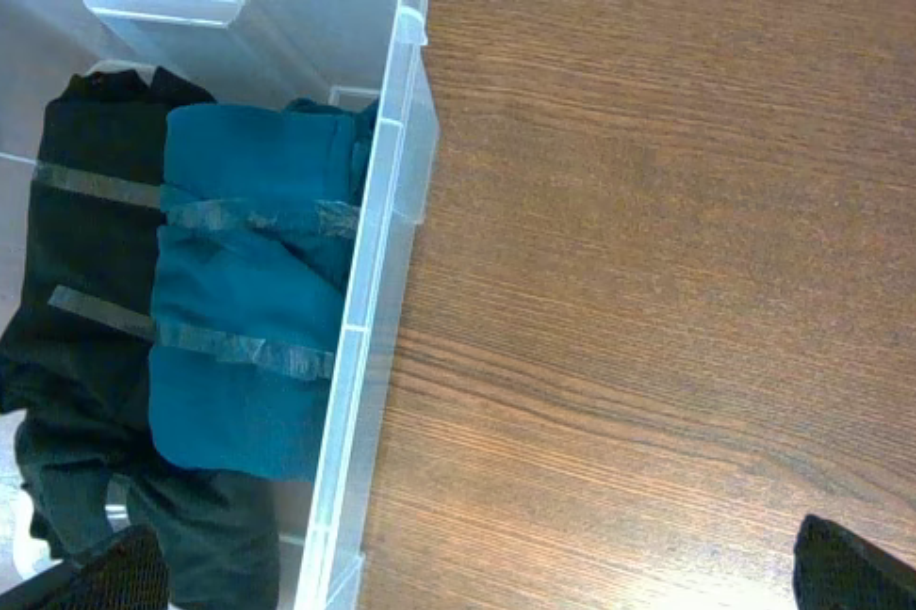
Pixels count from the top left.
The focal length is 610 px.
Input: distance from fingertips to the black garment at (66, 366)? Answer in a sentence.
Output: The gap between the jaw tips and the black garment at (66, 366) is about 31.9 cm.
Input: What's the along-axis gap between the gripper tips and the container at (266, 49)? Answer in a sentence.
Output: Along the tool axis, the container at (266, 49) sits beyond the tool tip by 27.9 cm.
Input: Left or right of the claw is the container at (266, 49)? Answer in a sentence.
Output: Relative to my fingers, the container at (266, 49) is on my left.
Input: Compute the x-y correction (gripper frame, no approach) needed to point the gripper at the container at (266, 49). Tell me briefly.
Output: Go 10.1 cm left and 7.6 cm up.
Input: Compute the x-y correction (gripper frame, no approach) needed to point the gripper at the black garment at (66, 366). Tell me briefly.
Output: You'd move 21.4 cm left and 8.1 cm down.
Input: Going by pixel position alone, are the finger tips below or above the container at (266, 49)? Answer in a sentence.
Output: In the camera image, the finger tips are below the container at (266, 49).
